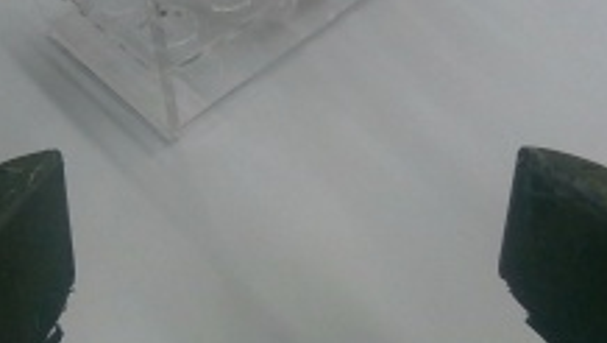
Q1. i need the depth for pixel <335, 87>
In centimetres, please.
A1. Depth: 22.4 centimetres.

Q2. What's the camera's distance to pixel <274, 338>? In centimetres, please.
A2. Approximately 16.7 centimetres.

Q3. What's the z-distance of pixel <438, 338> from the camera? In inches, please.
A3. Maybe 6.7 inches.

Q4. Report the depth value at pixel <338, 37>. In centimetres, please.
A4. 23.9 centimetres or so.

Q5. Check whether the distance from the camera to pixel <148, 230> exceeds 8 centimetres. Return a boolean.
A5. true

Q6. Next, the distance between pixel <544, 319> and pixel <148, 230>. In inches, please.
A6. Somewhere around 4.9 inches.

